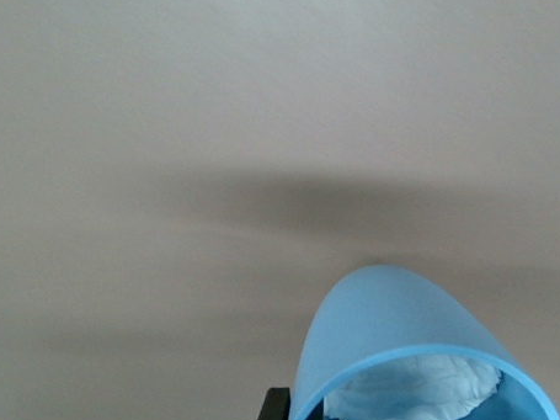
- What distance separates the surface at 539,171 from the surface at 291,223? Report lengths in centimeters.
- 14.7 cm.
- How far away does the surface at 539,171 sit from the point where this was shot? Report lengths in centimeters.
- 26.4 cm.
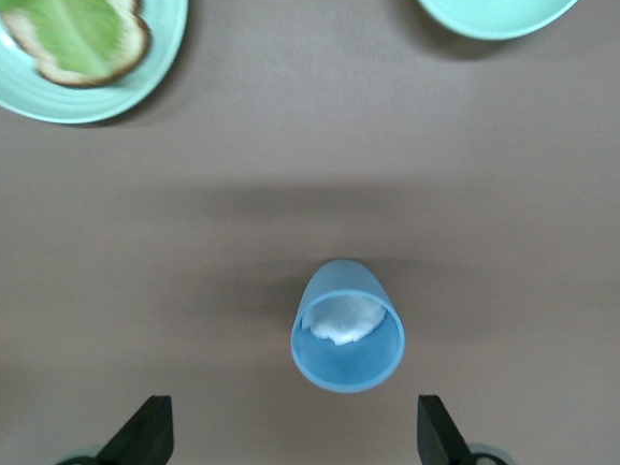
- What distance separates the surface at 94,243 from the surface at 181,75? Report lengths in centimeters.
- 16.9 cm.
- How far away does the surface at 181,75 sit from the point where this was shot? Report lengths in centimeters.
- 34.2 cm.
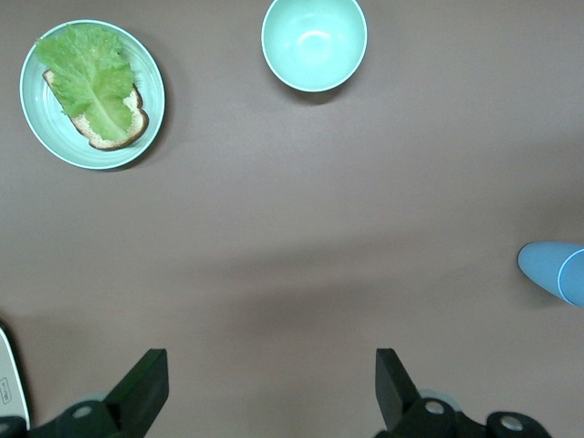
- What distance separates the surface at 473,318 from the surface at 531,14? Report lengths in centimeters.
- 45.2 cm.
- How far away does the surface at 177,111 sit from the point where this was shot? Report lengths in centimeters.
- 51.6 cm.
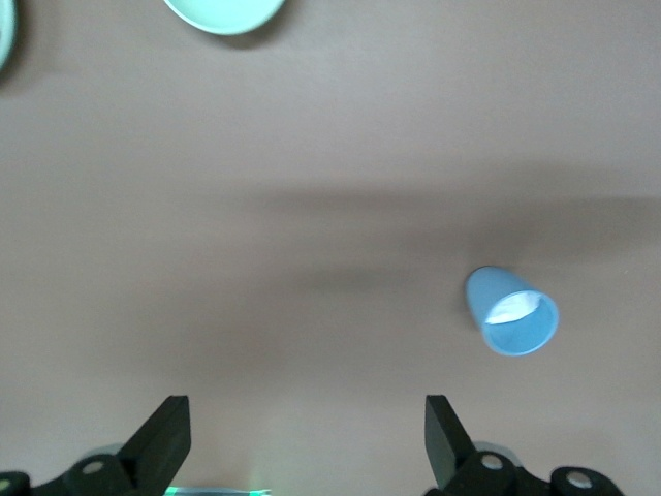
- What distance separates the surface at 84,17 from the surface at 91,234? Report lengths in centimeters.
- 24.3 cm.
- How far away does the surface at 177,142 sit from the point where this was shot? Report lengths in centimeters.
- 46.2 cm.
